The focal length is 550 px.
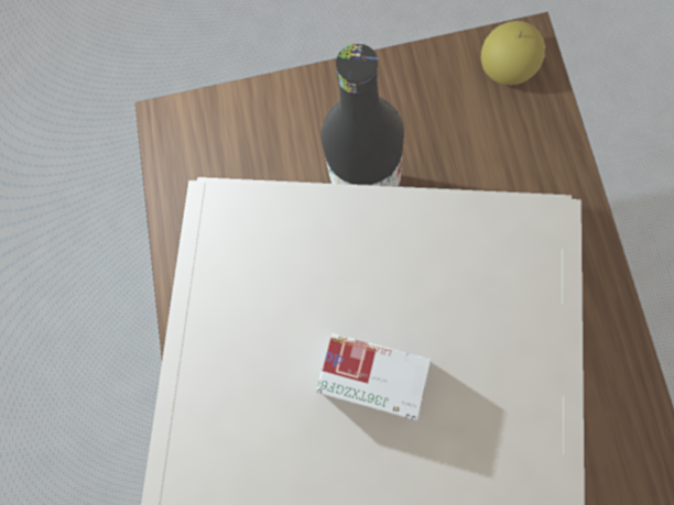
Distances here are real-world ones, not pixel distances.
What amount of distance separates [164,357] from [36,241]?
1.48 metres

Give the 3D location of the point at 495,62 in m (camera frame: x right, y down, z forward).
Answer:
(0.186, -0.225, 0.661)

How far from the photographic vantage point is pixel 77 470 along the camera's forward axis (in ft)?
5.01

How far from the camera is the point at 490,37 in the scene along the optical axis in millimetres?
665

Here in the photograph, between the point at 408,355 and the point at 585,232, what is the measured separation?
356 mm

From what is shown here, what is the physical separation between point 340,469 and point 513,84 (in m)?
0.50

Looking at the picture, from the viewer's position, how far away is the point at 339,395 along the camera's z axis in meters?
0.41

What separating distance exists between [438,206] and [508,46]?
0.29 m

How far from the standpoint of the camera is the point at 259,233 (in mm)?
470

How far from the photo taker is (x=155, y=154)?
724 millimetres

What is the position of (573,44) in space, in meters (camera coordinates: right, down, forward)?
(0.714, -0.630, 1.702)

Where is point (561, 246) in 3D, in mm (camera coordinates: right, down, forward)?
(178, -4, 447)

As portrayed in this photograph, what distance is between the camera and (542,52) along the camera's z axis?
0.66 meters

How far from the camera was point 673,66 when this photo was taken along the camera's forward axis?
166.1 centimetres

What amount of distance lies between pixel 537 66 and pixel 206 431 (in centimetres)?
54.7

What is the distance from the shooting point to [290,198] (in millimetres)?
475

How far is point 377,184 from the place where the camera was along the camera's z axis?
1.755ft
